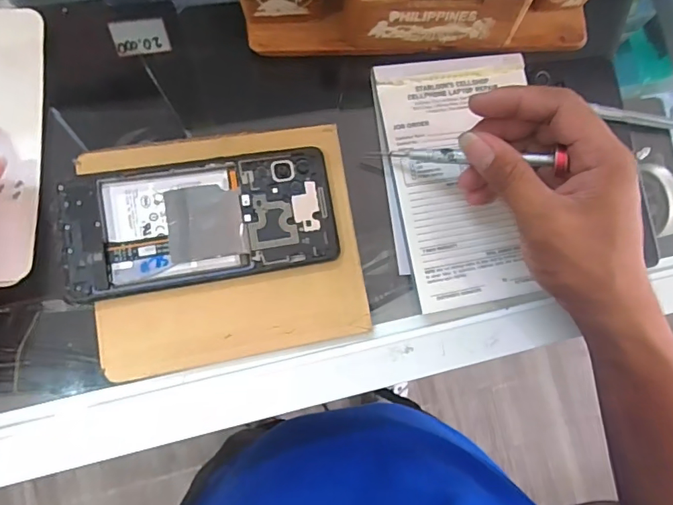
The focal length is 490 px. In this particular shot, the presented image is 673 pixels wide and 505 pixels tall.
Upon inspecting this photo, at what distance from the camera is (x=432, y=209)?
1.010ft

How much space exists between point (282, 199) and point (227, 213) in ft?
0.110

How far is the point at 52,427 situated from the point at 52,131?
368mm

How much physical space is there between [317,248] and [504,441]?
4.250 feet

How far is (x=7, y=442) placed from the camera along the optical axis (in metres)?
0.293

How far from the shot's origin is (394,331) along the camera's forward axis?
0.308 meters

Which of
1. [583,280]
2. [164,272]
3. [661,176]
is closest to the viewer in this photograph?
[583,280]

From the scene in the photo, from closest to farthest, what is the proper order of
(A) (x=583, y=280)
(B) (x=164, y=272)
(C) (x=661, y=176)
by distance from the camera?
(A) (x=583, y=280) → (B) (x=164, y=272) → (C) (x=661, y=176)

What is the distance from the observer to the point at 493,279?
0.307 meters

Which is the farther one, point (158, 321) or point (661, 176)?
point (661, 176)

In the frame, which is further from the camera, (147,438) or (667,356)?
(147,438)

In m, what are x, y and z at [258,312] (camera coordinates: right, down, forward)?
(-0.046, 0.037, 0.303)

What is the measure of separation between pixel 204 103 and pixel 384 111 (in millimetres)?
172

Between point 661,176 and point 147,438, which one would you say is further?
point 661,176

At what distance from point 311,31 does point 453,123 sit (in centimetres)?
11.0

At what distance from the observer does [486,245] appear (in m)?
0.310

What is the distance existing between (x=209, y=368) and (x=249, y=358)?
2.5 cm

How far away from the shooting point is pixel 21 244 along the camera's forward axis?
0.979ft

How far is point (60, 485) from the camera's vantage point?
1.315m

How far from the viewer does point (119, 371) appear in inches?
11.63

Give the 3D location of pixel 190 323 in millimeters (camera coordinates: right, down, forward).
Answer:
(-86, 43, 303)

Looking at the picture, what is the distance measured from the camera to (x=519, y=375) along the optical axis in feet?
4.471

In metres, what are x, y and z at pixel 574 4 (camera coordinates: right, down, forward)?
(0.165, -0.172, 0.324)
